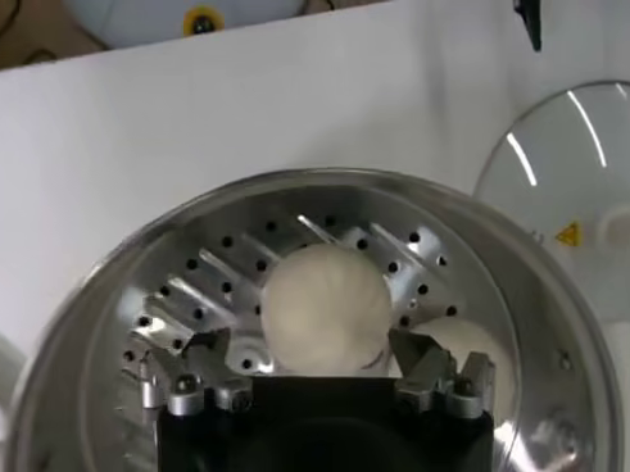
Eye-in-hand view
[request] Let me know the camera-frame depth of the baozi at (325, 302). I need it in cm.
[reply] 25.4 centimeters or so.
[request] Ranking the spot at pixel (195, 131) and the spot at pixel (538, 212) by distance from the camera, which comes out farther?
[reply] My answer is the spot at pixel (538, 212).
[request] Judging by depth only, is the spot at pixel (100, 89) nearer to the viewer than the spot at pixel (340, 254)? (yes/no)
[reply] No
